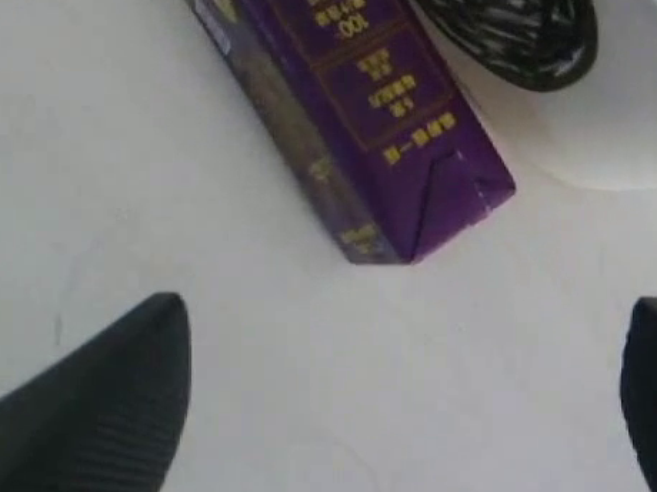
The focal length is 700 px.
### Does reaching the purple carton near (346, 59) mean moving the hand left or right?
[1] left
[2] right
1

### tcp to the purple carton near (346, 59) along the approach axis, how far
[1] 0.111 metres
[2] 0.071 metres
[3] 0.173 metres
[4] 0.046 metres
4

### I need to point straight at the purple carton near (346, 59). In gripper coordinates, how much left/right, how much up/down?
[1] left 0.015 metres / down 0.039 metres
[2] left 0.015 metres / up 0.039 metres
2

